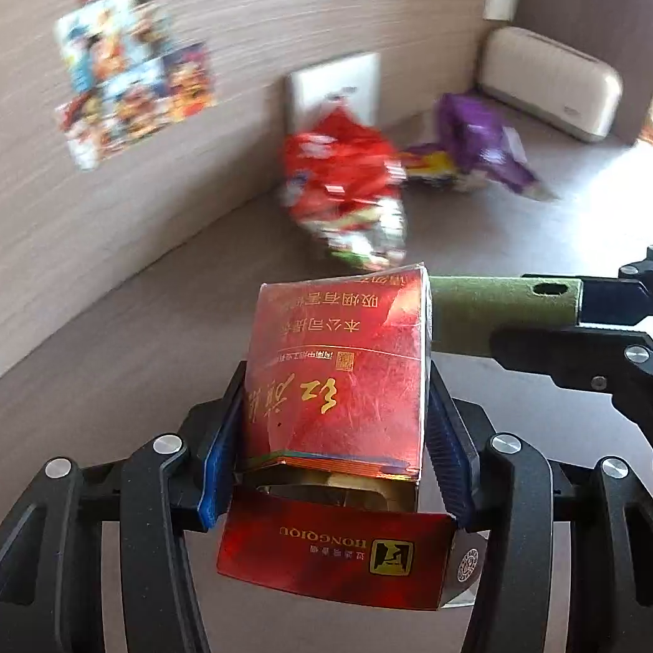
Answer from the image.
Operator: Any idea how wide the red box is?
A) 5cm
B) 2cm
Robot: A
Operator: Report the depth value at the red box.
A) 8cm
B) 38cm
C) 18cm
Robot: A
